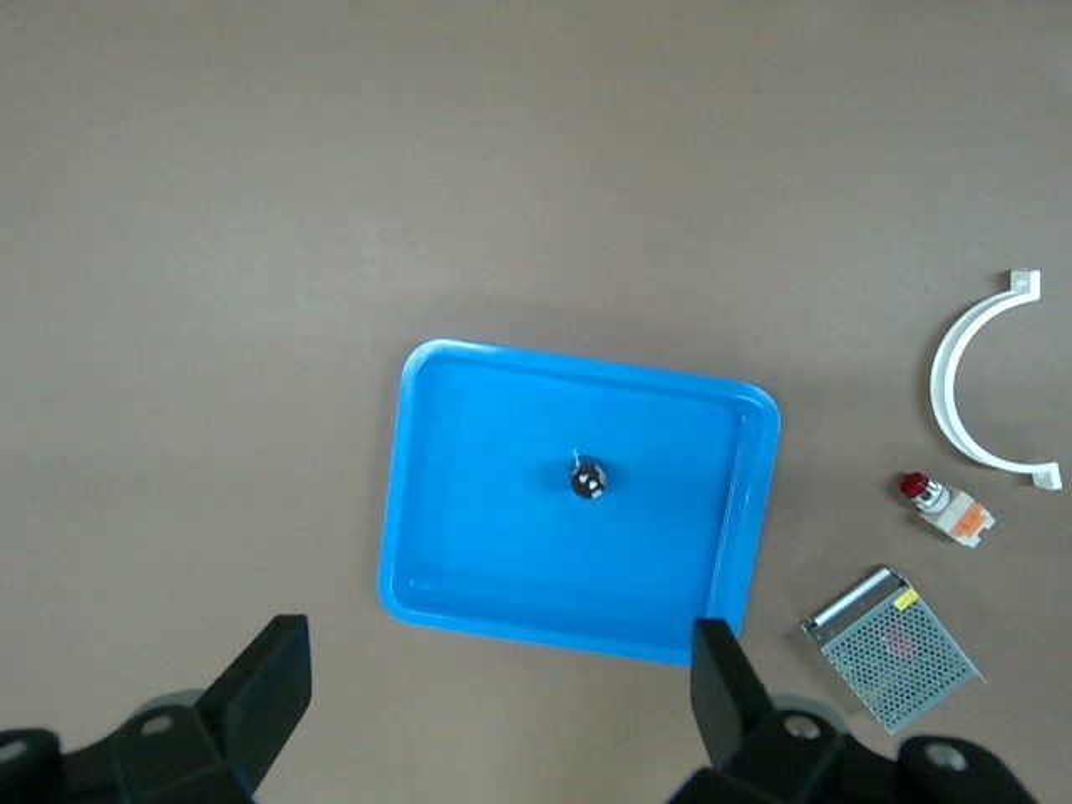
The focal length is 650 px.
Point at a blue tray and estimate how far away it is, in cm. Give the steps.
Position in the image: (496, 551)
Edges: (391, 476), (759, 530)
Size in the image = √((759 − 391)² + (530 − 476)²) = 372 px
Real size ≈ 33.5 cm
Distance = focal length × real size / size in the image = 650 × 33.5 / 372 = 58.5 cm
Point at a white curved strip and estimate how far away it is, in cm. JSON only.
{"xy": [1025, 283], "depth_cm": 55.6}
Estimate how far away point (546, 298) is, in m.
0.59
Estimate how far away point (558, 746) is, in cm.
63.8
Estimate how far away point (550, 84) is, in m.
0.56
